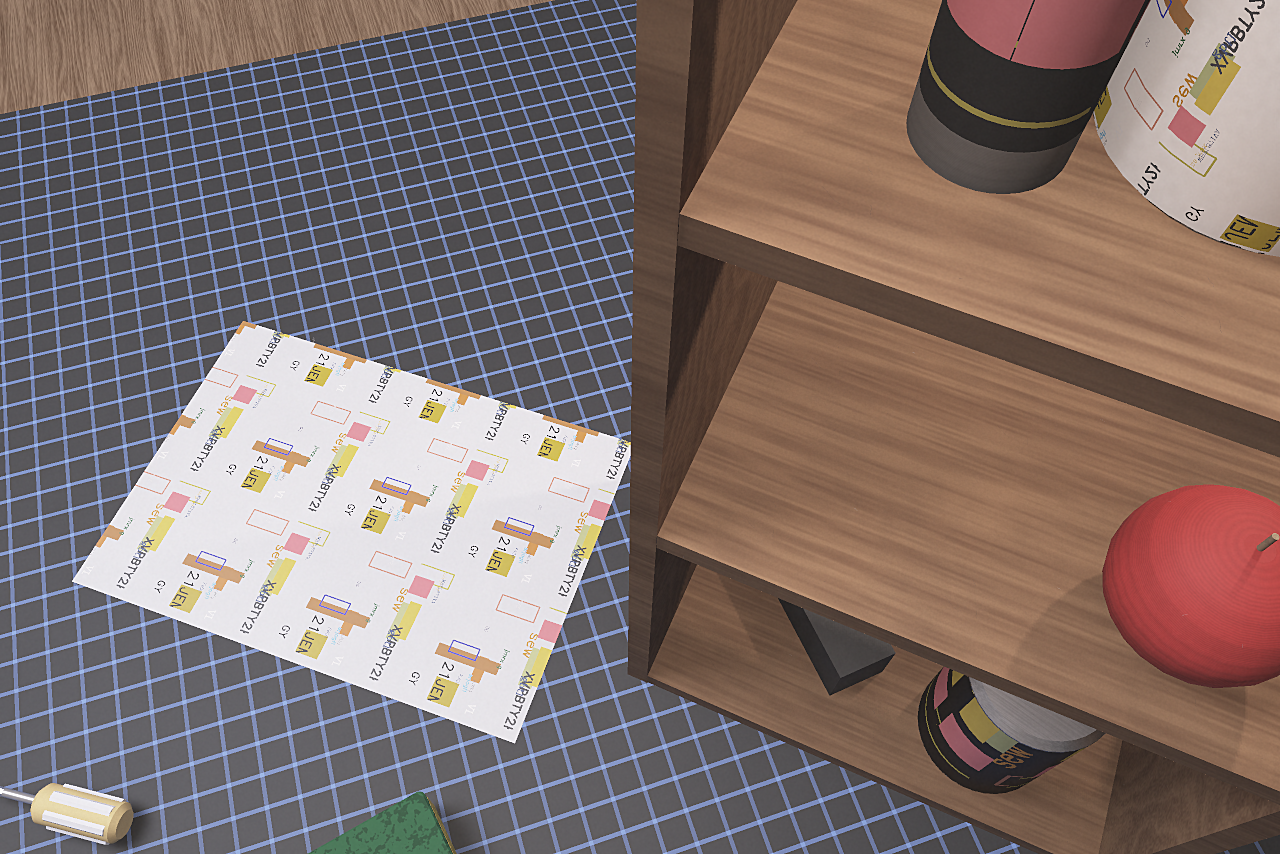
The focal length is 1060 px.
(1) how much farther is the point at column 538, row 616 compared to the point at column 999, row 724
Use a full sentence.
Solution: Behind the point at column 999, row 724, at a greater camera distance, sits the point at column 538, row 616, by 148 millimetres.
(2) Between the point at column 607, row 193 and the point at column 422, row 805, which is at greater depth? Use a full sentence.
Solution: Given the point at column 607, row 193 and the point at column 422, row 805, the farther one from the lens is the point at column 607, row 193.
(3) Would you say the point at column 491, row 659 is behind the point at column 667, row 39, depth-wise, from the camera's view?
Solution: Yep.
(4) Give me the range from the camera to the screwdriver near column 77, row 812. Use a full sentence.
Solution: Along the camera's viewing axis, the screwdriver near column 77, row 812 is 569 millimetres out.
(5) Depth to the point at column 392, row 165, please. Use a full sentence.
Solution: The point at column 392, row 165 is at a depth of 832 millimetres.
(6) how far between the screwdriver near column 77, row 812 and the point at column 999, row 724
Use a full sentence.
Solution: The 3D distance between the screwdriver near column 77, row 812 and the point at column 999, row 724 comes to 482 millimetres.
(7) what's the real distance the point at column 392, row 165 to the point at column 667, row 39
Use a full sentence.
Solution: The 3D distance between the point at column 392, row 165 and the point at column 667, row 39 comes to 652 millimetres.
